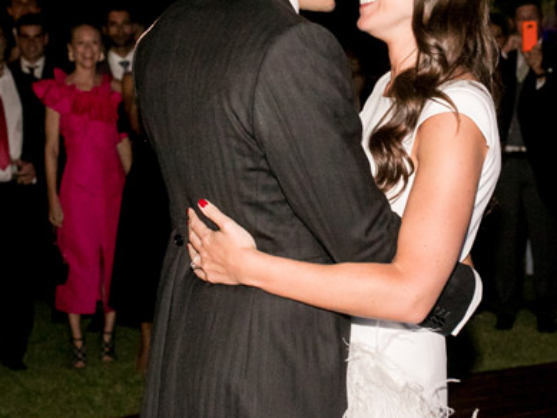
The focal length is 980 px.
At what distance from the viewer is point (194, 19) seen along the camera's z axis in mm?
1569

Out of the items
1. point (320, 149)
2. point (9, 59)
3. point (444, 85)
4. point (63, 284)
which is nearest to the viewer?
point (320, 149)

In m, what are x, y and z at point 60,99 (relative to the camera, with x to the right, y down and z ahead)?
(-1.19, -0.60, 5.39)

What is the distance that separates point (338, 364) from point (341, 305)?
6.3 inches

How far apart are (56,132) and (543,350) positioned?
303cm

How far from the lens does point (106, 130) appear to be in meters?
5.42

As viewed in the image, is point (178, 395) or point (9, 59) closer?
point (178, 395)

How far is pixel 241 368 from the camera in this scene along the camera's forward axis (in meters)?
1.57

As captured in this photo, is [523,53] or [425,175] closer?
[425,175]

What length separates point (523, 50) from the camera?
5.96 metres

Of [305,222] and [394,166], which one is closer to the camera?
[305,222]

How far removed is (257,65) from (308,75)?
0.26 feet

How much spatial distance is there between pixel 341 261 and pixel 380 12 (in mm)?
627

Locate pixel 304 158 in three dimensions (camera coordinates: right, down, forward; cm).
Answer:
(4, -8, 145)

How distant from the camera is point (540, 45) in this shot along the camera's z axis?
6124 millimetres

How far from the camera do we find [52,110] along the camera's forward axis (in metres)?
5.43

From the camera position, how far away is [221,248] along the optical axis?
1.51 metres

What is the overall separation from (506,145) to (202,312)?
4.71 m

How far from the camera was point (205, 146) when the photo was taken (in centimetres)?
153

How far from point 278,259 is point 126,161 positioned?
408 centimetres

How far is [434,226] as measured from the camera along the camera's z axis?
5.11 ft

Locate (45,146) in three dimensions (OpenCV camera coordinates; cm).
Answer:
(-131, -35, 554)

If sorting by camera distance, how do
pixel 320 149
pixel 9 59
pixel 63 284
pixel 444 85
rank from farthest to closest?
pixel 9 59 > pixel 63 284 > pixel 444 85 > pixel 320 149
